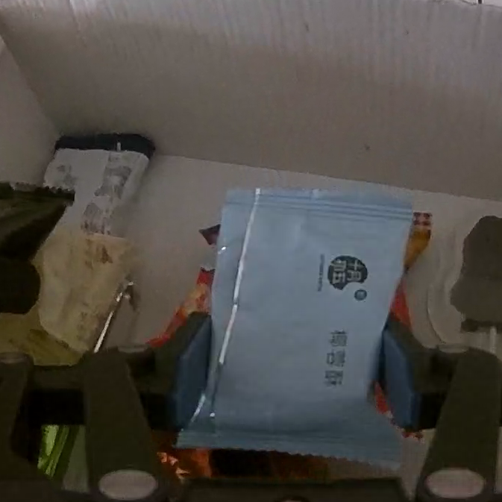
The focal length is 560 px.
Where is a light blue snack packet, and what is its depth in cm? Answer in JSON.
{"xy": [306, 300], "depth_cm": 13.2}
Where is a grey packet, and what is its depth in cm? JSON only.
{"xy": [497, 277], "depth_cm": 22.3}
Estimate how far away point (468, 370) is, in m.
0.09
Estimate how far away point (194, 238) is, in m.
0.26
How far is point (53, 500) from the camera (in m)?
0.05
